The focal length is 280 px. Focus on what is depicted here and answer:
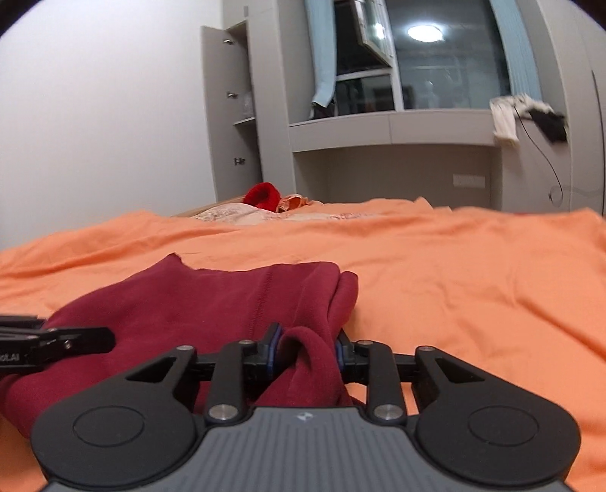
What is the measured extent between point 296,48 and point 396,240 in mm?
2004

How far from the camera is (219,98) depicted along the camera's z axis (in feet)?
5.75

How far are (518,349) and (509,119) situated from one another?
144.7 centimetres

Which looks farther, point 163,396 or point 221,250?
point 221,250

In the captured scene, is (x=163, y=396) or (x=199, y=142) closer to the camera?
(x=163, y=396)

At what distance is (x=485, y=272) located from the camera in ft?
0.87

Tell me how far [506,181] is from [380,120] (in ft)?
2.56

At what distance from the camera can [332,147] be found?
161.5cm

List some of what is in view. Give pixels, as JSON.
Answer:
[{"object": "garment", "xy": [211, 302]}]

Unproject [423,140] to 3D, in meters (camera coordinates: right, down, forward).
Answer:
(0.629, -0.685, 1.341)

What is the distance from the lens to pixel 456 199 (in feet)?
5.86

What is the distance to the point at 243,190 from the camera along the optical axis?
2.10 metres

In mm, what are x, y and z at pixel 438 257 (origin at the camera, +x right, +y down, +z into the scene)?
(159, -11, 319)

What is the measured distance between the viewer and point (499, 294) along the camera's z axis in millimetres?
227

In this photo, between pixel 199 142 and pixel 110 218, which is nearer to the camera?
pixel 110 218

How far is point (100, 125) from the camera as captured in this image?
110.1 cm

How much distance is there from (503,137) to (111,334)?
1.57 metres

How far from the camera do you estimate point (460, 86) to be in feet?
5.47
